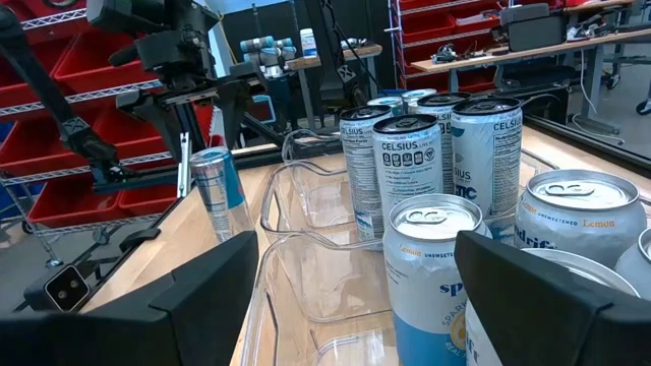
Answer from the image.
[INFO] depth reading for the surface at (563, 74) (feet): 8.3
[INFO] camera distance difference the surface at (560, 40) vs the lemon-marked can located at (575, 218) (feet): 7.1
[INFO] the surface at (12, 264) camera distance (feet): 7.9
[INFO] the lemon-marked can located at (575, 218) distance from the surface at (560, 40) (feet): 9.4
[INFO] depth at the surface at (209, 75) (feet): 1.3
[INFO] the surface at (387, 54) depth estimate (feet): 10.3
